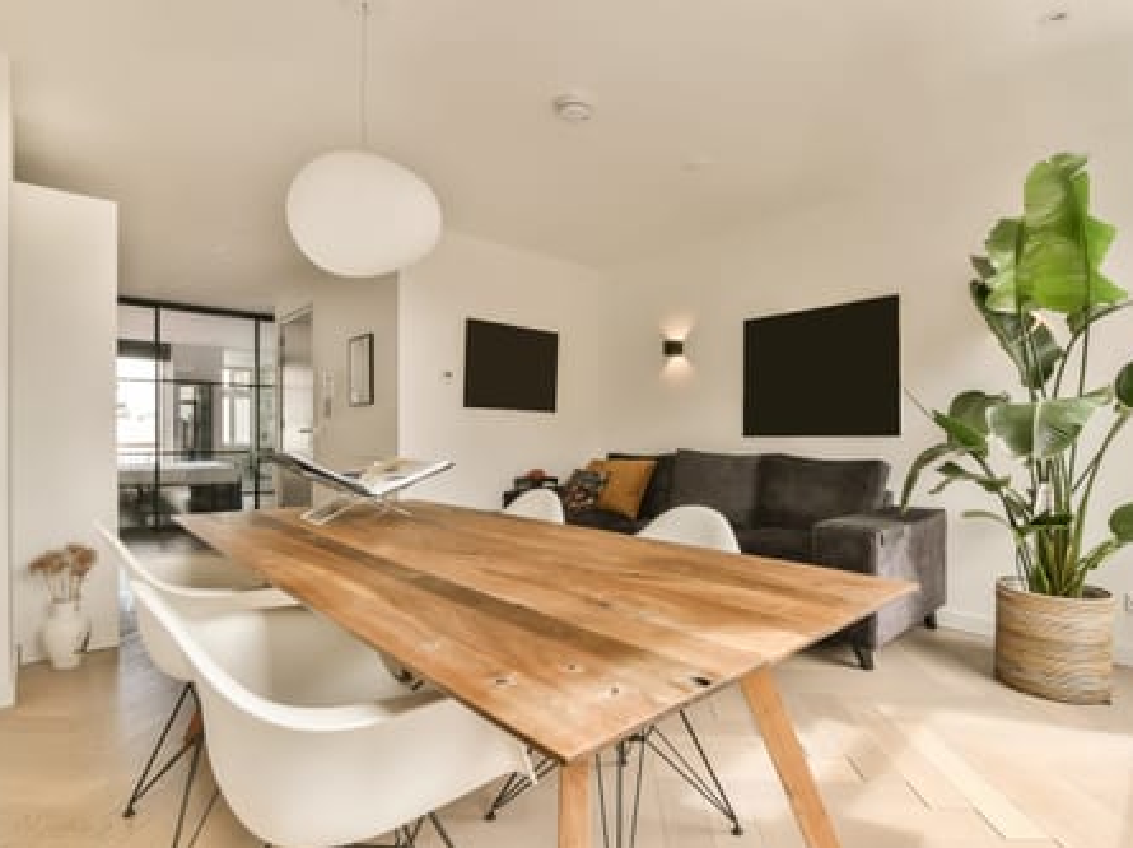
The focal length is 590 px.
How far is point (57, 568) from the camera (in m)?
2.74
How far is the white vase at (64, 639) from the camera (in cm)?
262.5
